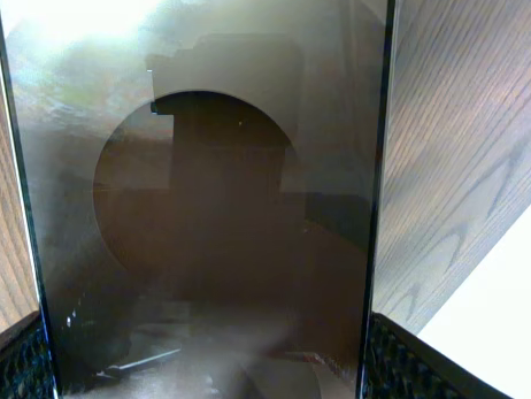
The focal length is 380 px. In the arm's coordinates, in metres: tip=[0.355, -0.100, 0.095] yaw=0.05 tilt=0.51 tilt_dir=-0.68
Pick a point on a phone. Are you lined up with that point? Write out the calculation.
Phone: at (197, 101)
Spot straight below the gripper: (211, 334)
Gap right in the picture: about 0.008 m (measured in the arm's xy plane; from this camera angle, the point appears left of the landing spot)
Gap up in the picture: about 0.049 m
Picture right, in the arm's axes = (cos(yaw), sin(yaw)) = (cos(0.05), sin(0.05)) = (0.999, 0.050)
Picture up, in the arm's axes = (-sin(yaw), cos(yaw)) = (-0.050, 0.999)
Move = gap right * picture right + gap up * picture up = 0.008 * (0.999, 0.050) + 0.049 * (-0.050, 0.999) = (0.006, 0.049) m
Goal = tip + move = (0.355, -0.100) + (0.006, 0.049) = (0.361, -0.051) m
Length of the move = sqrt(0.006^2 + 0.049^2) = 0.049 m
Lined up (within 0.02 m)? 0.049 >= 0.02, so no
